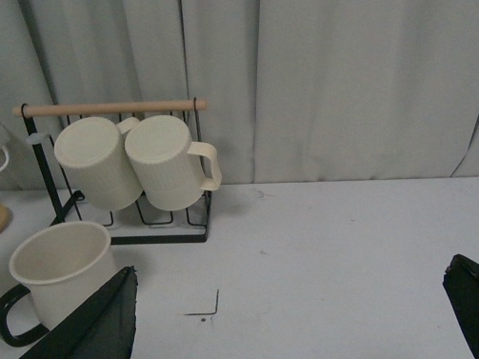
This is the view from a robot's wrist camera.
The cup @ [163, 152] sits 0.339 metres from the gripper's fingertips.
